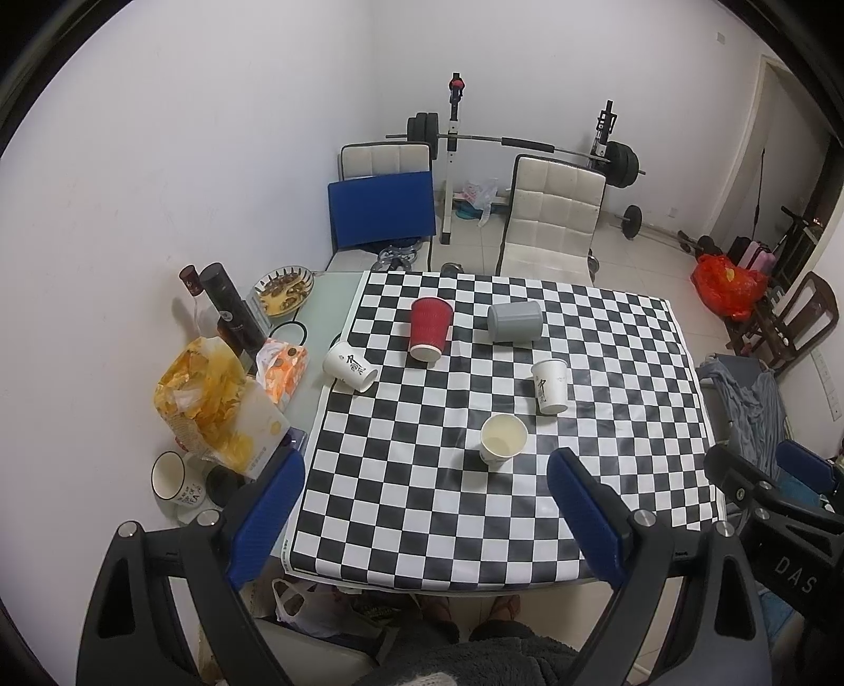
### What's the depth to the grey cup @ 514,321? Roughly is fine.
66 cm or so.

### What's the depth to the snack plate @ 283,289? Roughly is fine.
81 cm or so.

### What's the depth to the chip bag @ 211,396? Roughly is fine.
37 cm or so.

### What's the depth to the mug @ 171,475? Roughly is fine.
46 cm or so.

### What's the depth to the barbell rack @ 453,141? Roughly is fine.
177 cm or so.

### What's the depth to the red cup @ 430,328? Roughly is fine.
65 cm or so.

